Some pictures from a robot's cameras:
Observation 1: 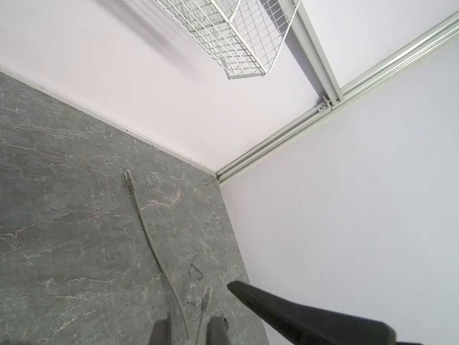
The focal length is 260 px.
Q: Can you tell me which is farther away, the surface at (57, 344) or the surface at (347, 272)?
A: the surface at (347, 272)
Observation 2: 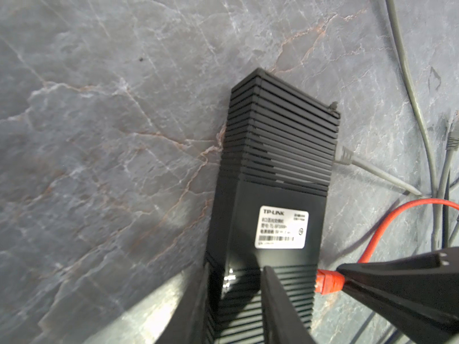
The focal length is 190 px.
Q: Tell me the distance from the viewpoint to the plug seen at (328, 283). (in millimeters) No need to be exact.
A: 135mm
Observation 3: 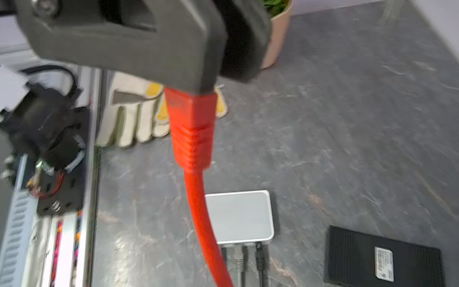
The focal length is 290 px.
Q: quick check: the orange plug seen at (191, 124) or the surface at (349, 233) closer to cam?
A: the orange plug seen at (191, 124)
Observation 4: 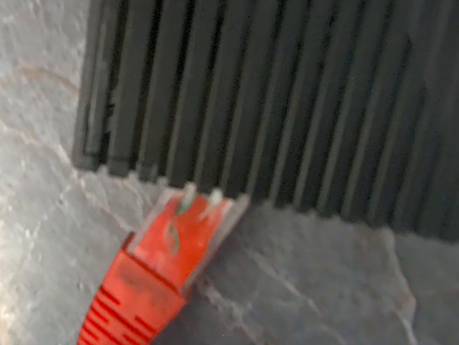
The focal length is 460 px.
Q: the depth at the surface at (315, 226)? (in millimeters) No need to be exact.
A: 95mm
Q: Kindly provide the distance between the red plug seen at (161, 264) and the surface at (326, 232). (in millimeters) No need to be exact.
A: 32mm
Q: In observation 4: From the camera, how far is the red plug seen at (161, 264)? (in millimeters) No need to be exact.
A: 81mm
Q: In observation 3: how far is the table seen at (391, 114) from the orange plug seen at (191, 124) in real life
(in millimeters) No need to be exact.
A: 543mm
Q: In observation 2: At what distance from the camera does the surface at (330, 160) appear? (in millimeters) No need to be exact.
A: 117mm
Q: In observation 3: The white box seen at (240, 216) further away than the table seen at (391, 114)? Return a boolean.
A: false
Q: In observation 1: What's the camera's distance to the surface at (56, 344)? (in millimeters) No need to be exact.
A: 263mm
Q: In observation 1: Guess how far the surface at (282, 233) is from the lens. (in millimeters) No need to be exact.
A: 792mm
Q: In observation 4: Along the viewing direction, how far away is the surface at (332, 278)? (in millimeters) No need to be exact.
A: 98mm
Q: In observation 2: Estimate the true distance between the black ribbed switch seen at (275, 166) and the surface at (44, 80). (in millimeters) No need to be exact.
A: 103mm
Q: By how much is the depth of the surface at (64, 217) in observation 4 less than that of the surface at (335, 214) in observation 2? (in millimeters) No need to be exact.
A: 77mm
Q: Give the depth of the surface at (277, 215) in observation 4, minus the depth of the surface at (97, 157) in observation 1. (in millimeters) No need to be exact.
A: -362mm
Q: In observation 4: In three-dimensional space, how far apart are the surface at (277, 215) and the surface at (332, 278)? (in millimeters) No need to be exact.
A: 15mm
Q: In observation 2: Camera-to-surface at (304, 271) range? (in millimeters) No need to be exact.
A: 111mm
